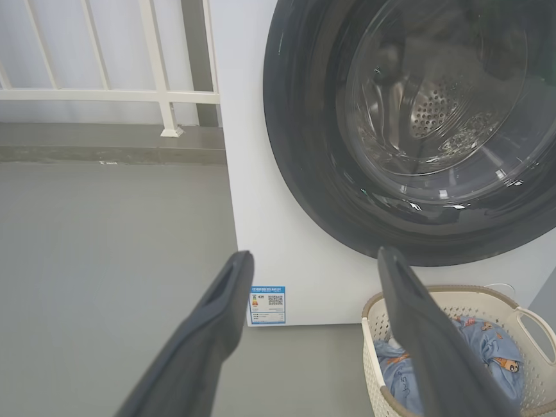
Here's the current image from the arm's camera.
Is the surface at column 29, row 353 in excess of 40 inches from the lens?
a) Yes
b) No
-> b)
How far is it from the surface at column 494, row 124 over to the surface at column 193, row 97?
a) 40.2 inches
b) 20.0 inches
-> a)
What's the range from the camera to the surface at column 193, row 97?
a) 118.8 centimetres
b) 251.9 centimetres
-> a)
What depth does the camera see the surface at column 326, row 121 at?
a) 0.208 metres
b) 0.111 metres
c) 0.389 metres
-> c)
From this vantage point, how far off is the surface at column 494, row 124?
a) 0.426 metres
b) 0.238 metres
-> a)
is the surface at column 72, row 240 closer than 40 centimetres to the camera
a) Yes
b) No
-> b)
